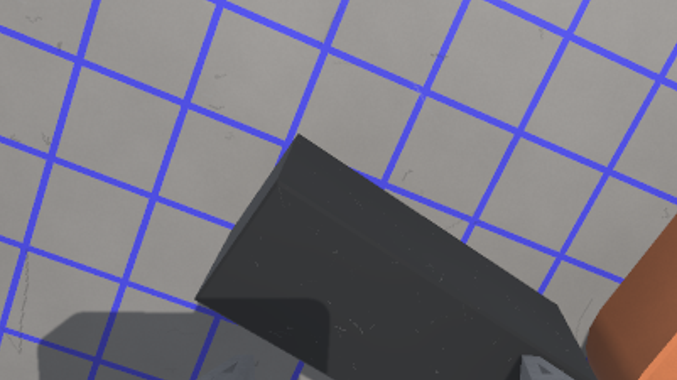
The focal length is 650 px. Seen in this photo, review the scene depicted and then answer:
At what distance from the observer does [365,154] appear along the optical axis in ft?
0.63

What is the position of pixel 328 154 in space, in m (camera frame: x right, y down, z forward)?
(-0.003, -0.010, 0.190)

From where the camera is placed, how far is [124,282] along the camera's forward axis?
0.21 meters

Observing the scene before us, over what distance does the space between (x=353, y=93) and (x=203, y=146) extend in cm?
4.6

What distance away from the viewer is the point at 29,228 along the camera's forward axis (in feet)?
0.67

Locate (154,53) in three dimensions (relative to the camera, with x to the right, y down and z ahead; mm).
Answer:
(-50, -38, 186)

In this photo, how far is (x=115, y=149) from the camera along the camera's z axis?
19.6cm

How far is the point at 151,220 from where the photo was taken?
202 millimetres

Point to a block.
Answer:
[384,294]

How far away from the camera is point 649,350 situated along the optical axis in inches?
6.83

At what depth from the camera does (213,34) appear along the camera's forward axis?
183 mm

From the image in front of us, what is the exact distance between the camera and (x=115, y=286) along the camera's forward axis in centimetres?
21.0

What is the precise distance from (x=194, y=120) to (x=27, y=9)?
5.2 centimetres
